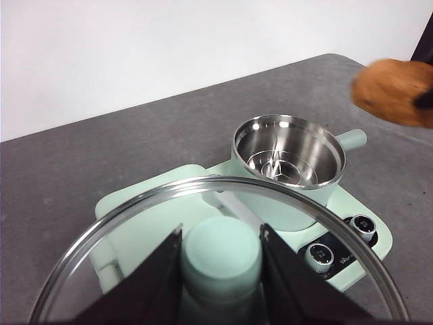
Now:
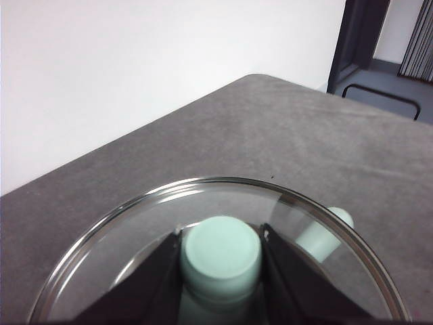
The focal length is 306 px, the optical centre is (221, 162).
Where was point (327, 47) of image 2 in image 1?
[407, 41]
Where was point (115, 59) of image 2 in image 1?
[235, 26]
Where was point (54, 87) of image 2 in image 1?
[197, 38]
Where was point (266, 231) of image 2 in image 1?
on the gripper
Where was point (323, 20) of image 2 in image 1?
[407, 16]
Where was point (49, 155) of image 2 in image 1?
[182, 83]
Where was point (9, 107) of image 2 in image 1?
[171, 47]
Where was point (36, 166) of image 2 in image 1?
[174, 89]
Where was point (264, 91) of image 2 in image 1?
[337, 68]
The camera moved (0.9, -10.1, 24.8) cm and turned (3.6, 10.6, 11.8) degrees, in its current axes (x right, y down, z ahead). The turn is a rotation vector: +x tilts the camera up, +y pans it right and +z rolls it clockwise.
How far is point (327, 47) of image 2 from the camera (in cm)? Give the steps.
In image 1: (407, 41)
Lens distortion: small
Corrected for the turn = (407, 41) rotated by (-3.6, -10.6, -11.8) degrees = (311, 45)
Disparity in x = 311 - 327 = -16 px
Pixels from centre = 311 - 221 = 90 px
Depth = (focal length · move right - pixels from centre · move ahead) / disparity = (306 · 0.9 - 90 · 24.8) / (-16) = (275.4 - 2232) / (-16) = -1956.6 / (-16) = 122.3 cm
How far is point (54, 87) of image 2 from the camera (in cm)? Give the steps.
In image 1: (197, 38)
Lens distortion: small
Corrected for the turn = (197, 38) rotated by (-3.6, -10.6, -11.8) degrees = (116, 69)
Disparity in x = 116 - 54 = 62 px
Pixels from centre = 116 - 221 = -105 px
Depth = (focal length · move right - pixels from centre · move ahead) / disparity = (306 · 0.9 - (-105) · 24.8) / 62 = (275.4 - (-2604)) / 62 = 2879.4 / 62 = 46.4 cm
